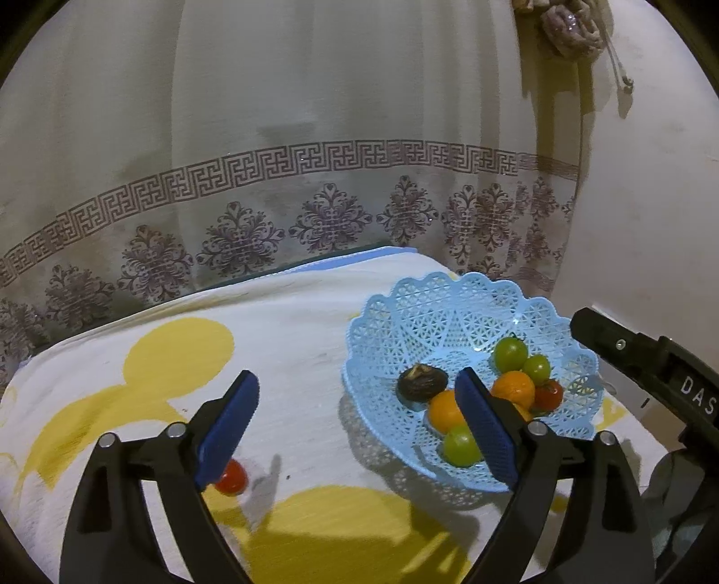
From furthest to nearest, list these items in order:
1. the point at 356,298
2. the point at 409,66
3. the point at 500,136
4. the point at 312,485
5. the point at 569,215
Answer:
the point at 569,215 > the point at 500,136 > the point at 409,66 > the point at 356,298 > the point at 312,485

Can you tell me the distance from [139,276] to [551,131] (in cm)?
104.4

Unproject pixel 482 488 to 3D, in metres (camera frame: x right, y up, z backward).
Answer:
(0.063, -0.096, -0.103)

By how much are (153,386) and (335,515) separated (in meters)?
0.216

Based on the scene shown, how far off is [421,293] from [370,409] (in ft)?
0.450

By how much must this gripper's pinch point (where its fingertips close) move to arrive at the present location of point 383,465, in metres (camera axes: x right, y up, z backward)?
(0.019, -0.085, -0.038)

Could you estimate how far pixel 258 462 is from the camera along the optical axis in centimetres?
17.0

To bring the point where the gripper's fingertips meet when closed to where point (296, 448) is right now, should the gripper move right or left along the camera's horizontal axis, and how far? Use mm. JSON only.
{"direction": "left", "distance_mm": 45}

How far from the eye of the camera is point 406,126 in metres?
0.411

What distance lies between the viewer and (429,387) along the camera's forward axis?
0.631 ft

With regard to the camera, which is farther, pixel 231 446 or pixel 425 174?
pixel 425 174

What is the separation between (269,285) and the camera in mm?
343

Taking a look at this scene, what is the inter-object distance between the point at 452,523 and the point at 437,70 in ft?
1.938

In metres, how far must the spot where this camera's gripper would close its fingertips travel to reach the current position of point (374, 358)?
0.091

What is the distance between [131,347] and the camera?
0.263m

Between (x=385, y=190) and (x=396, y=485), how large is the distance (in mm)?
438

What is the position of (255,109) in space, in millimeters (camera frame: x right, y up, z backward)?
(-141, 261, -302)

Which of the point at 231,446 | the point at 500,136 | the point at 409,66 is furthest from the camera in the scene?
the point at 500,136

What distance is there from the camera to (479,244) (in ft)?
1.765

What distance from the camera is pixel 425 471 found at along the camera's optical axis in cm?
11.4

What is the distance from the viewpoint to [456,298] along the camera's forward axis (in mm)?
271

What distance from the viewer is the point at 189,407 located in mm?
203

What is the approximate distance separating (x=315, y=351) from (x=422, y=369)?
0.109 metres

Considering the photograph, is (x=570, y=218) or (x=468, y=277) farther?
(x=570, y=218)

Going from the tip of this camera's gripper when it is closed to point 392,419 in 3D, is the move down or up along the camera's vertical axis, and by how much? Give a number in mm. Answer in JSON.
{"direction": "down", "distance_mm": 52}

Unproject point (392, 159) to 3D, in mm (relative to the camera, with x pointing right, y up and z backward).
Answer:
(62, 238, -436)

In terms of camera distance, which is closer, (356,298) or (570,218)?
(356,298)
